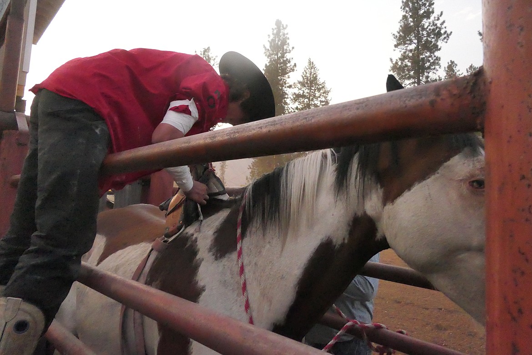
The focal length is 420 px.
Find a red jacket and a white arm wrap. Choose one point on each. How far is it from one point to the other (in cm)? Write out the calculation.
Red jacket: at (140, 94), depth: about 153.2 cm
White arm wrap: at (181, 116), depth: about 143.5 cm
Gap across the image: about 19.1 cm
Depth gap = 153.2 - 143.5 = 9.7 cm
Total distance = sqrt(gap across the image^2 + depth gap^2) = sqrt(19.1^2 + 9.7^2) = 21.4 cm
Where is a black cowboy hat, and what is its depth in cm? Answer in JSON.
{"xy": [253, 83], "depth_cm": 178.2}
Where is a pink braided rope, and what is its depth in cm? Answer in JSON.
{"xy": [240, 259], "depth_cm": 137.3}
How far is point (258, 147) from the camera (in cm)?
85.7
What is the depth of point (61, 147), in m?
1.297
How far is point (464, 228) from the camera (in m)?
1.050
